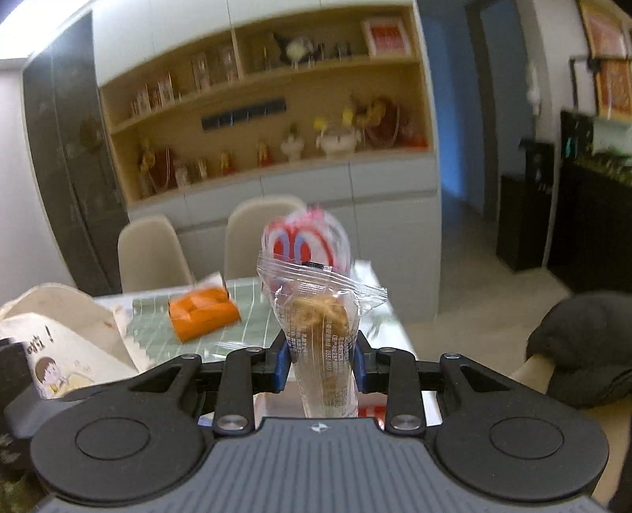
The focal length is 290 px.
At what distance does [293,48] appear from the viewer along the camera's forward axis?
1111mm

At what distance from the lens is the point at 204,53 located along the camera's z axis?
1178mm

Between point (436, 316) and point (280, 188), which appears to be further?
point (436, 316)

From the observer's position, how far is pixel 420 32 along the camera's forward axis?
0.947 metres

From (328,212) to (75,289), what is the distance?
3.581ft

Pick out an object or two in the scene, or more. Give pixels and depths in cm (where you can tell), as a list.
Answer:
- green checked table (253,316): 64.2 cm
- orange box (204,314): 59.5 cm
- cartoon-printed bag (59,355)
- biscuit pack (322,336): 11.4 cm

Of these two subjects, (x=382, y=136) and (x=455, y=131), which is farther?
(x=455, y=131)

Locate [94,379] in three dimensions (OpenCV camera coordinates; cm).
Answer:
(-42.3, 21.2, 40.6)

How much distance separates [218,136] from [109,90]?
0.744 meters

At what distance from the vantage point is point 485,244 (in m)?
2.301

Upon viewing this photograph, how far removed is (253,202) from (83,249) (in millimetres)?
1358

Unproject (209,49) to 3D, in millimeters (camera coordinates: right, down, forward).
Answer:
(-573, -1142, 1153)

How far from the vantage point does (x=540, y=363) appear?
0.455 meters

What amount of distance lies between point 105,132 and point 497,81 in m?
2.998

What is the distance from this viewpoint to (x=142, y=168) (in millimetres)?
1443

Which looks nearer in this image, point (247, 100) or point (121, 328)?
point (121, 328)

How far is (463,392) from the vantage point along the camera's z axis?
6.7 centimetres

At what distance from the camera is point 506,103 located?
6.160 ft
